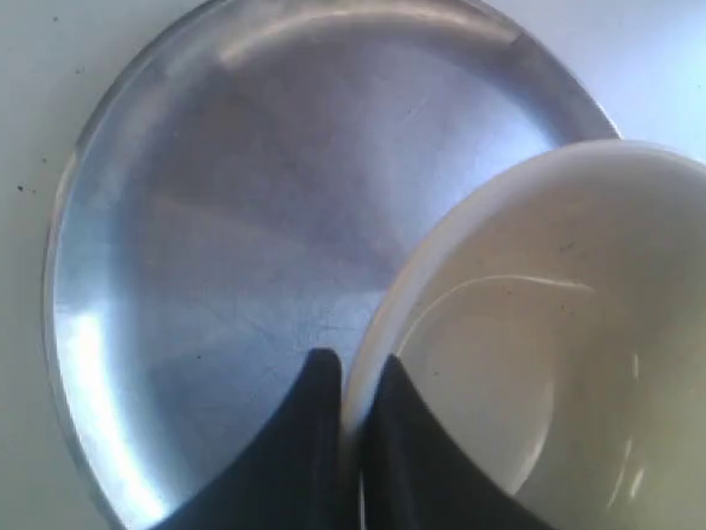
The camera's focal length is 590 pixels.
Measure how far the cream-white bowl at (572, 341) and the silver tray at (246, 217) are from each other. Give it in inches. Number only. 4.3
If I'm looking through this camera, how far away is the cream-white bowl at (572, 341)? Give it in inches. Number only. 6.8
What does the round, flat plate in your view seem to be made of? It seems to be made of shiny, silvery metal.
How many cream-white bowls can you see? Just one.
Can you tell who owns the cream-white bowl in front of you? No, I can't tell.
Tell me how far into the scene the silver tray at (246, 217) sits, measured from the camera. Give it in inches. Number only. 7.9
